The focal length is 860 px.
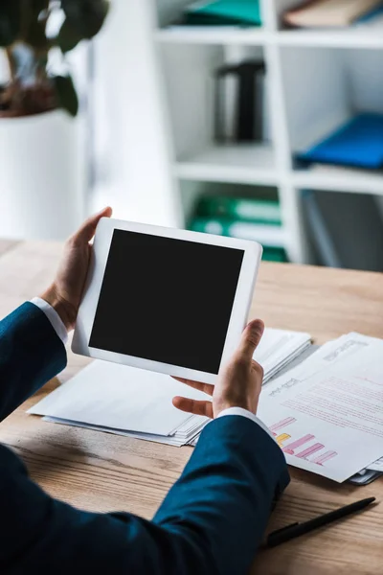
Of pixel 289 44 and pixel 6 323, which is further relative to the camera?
pixel 289 44

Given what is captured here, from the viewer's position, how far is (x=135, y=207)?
10.0 ft

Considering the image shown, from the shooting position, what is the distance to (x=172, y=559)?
84cm

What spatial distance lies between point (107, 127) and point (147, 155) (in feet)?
1.69

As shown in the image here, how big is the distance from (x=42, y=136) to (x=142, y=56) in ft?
1.34

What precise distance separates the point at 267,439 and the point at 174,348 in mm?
241

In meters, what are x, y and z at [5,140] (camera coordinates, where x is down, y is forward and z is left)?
(-0.46, 2.71, 0.59)

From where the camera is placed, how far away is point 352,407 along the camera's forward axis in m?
1.17

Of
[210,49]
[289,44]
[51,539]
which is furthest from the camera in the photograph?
[210,49]

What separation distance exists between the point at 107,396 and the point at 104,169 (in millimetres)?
2338

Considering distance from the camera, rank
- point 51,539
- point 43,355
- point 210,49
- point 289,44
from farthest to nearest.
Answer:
1. point 210,49
2. point 289,44
3. point 43,355
4. point 51,539

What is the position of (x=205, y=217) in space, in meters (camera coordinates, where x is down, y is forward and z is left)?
(-0.24, 2.90, -0.05)

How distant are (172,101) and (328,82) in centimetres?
50

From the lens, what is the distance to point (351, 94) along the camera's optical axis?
112 inches

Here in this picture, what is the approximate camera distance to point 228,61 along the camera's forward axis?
2965 mm

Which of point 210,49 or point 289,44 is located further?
point 210,49

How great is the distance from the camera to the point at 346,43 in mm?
2338

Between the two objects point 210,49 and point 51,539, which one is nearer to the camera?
point 51,539

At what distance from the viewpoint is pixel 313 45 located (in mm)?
2379

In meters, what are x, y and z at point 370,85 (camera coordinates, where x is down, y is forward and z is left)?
(-0.66, 2.80, -0.58)

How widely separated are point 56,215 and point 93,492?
6.18ft

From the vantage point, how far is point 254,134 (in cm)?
288

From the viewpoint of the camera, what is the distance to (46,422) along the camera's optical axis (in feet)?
4.00
